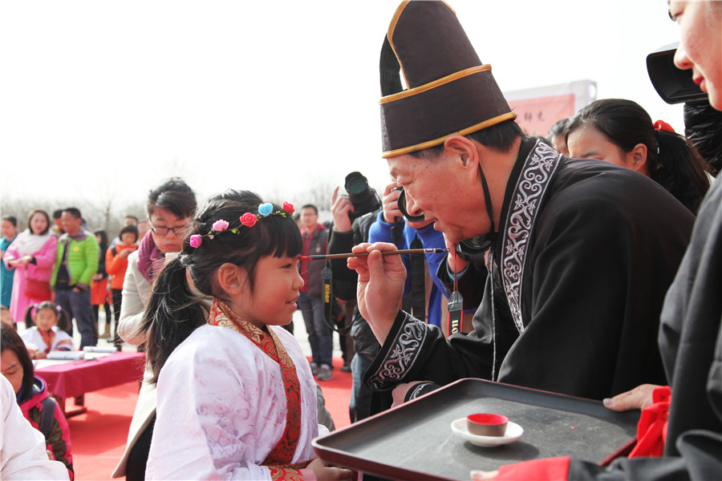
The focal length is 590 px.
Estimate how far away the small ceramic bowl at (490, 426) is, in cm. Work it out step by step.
Endpoints: (466, 422), (506, 426)
Actual size: about 7.3 cm
Apparent size = sqrt((506 - 466)^2 + (426 - 422)^2) = 40 px
Depth = focal length * actual size / apparent size = 590 * 7.3 / 40 = 107.7 cm
